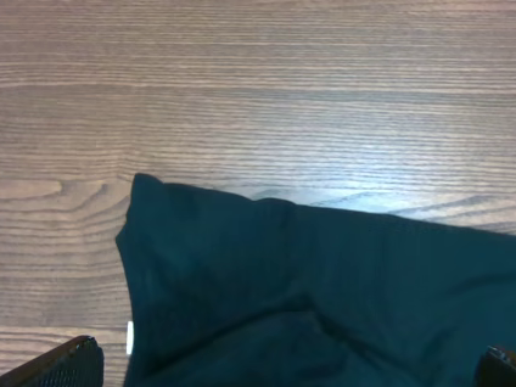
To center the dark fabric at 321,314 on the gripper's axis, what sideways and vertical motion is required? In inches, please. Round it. It's 1 in to the right and 6 in down.
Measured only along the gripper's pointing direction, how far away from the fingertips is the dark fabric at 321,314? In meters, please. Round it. Around 0.19 m forward.
